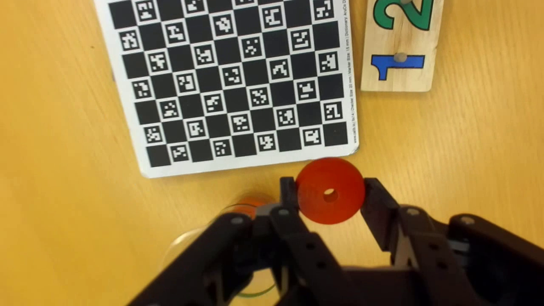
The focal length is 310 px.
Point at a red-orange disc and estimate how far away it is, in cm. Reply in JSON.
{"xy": [330, 179], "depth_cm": 16.3}
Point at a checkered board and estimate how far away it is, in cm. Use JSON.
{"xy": [255, 70], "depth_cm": 25.8}
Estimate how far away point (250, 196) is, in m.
0.30
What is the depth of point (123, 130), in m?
0.30
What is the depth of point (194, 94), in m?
0.27
